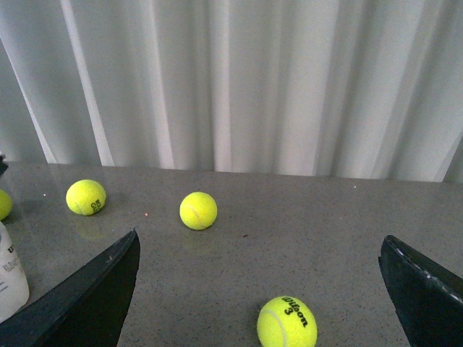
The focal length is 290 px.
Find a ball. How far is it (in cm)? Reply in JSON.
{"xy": [287, 323], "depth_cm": 30.0}
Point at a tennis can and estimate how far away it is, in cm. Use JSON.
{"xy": [11, 277], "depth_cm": 35.8}
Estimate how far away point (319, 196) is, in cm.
62.8
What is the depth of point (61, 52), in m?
0.612
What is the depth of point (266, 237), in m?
0.509
